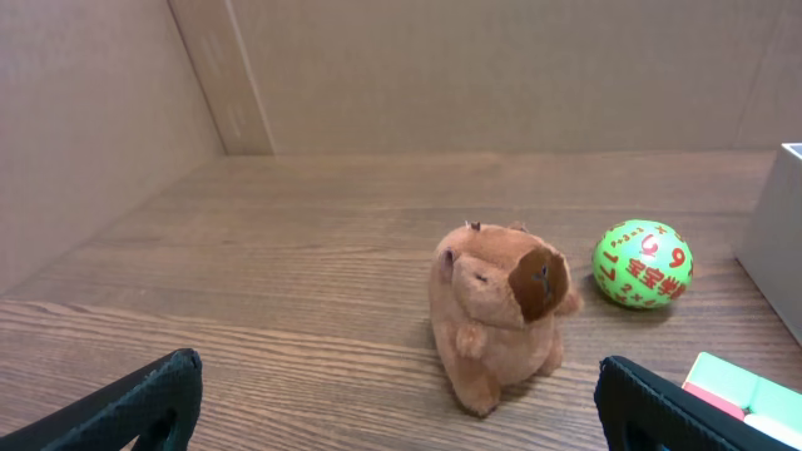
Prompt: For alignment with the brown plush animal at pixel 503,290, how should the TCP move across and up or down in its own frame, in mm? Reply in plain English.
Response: Move 53 mm right and 50 mm down.

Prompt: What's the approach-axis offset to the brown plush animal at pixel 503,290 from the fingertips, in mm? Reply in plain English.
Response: 104 mm forward.

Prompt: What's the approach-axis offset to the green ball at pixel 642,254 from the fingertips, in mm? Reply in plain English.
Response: 171 mm forward.

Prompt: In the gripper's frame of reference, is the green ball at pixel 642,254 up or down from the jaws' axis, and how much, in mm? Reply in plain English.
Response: It's 67 mm down in the gripper's frame.

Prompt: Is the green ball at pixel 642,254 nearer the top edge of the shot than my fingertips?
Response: Yes.

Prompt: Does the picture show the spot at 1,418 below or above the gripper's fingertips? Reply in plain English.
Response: In the picture, the spot at 1,418 is below the gripper's fingertips.

